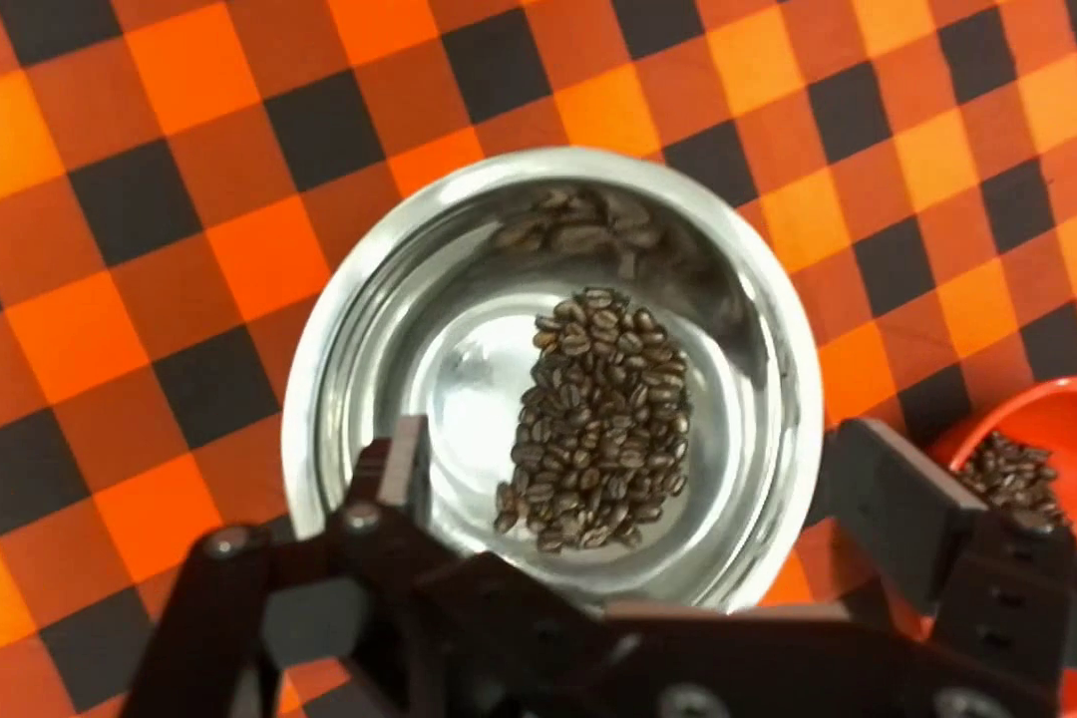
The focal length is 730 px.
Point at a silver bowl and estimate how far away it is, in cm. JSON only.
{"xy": [416, 347], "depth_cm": 31.2}
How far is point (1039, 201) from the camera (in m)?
0.379
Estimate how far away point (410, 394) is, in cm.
31.6
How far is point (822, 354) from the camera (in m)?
0.360
